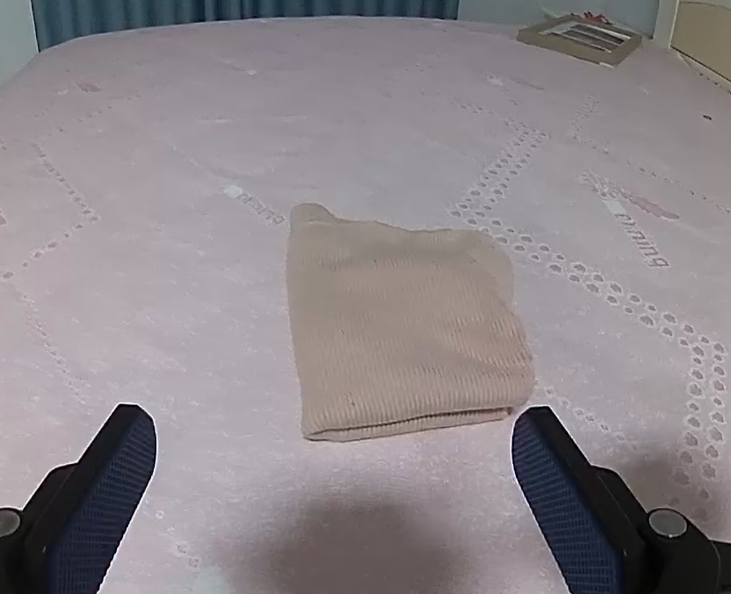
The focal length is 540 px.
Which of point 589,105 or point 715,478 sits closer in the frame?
point 715,478

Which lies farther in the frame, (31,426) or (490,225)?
(490,225)

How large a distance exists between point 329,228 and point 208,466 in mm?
282

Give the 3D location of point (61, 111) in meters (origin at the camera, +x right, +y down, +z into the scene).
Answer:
(-0.632, -0.384, 0.960)

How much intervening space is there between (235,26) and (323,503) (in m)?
1.489

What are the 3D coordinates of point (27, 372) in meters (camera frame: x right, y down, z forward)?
(-0.328, 0.078, 0.454)

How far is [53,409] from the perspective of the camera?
423 millimetres

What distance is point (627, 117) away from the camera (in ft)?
3.444

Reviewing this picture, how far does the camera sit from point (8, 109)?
3.270 feet

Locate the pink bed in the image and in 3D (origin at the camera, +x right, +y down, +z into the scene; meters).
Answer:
[35, 274], at (-0.395, -0.023, 0.567)

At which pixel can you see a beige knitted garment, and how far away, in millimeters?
(404, 326), 457 millimeters

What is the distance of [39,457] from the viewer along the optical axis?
38.5 centimetres

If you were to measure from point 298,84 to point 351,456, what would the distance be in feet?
2.801

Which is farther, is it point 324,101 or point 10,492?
point 324,101

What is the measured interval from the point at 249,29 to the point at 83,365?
130.0 centimetres

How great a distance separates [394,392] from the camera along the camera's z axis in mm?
419

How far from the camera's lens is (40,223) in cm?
64.6

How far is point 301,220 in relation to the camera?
0.598m

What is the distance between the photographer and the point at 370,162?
2.616ft
